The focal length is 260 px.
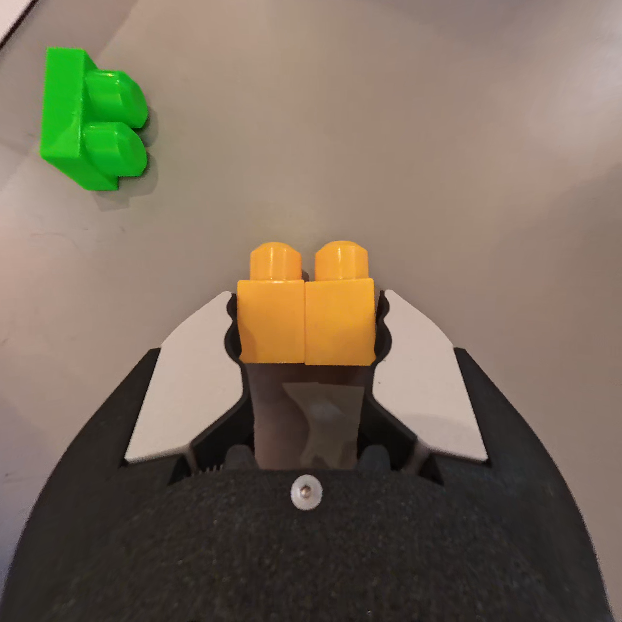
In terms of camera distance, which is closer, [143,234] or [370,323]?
[370,323]

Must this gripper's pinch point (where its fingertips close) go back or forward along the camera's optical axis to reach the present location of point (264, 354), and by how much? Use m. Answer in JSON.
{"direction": "back", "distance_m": 0.027}

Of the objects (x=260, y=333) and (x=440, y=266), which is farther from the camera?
(x=440, y=266)

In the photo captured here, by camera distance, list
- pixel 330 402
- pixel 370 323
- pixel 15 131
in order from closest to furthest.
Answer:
pixel 370 323 < pixel 330 402 < pixel 15 131

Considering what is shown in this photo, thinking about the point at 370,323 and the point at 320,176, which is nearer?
the point at 370,323

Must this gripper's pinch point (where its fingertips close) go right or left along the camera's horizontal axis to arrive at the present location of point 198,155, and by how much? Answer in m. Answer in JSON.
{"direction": "left", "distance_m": 0.070}

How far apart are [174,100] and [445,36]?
0.176 meters

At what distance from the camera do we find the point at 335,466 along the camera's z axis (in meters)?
0.140

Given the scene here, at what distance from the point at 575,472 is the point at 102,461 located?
0.660 feet

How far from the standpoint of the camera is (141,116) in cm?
15.9

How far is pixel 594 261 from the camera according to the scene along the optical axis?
0.143 m

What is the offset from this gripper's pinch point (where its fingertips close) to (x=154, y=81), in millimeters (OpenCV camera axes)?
(-102, -142, 29)

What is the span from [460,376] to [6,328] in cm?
24.5

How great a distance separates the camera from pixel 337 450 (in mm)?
141

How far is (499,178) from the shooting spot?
0.151 meters

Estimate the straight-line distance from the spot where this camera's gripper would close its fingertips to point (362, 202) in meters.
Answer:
0.064

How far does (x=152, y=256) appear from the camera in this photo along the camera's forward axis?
0.523 ft

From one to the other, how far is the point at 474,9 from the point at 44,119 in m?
0.258

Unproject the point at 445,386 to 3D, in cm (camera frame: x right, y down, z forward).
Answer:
(3.9, 2.2, 7.5)

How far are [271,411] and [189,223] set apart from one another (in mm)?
122

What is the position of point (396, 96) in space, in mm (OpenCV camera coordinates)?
(52, -132, 160)

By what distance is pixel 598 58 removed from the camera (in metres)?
0.154

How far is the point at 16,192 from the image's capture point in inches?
6.66

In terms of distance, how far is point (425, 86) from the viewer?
160 millimetres

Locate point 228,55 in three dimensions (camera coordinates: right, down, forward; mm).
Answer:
(-54, -167, 171)

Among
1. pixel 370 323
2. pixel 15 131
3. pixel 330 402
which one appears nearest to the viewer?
pixel 370 323

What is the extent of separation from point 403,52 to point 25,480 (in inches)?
13.37
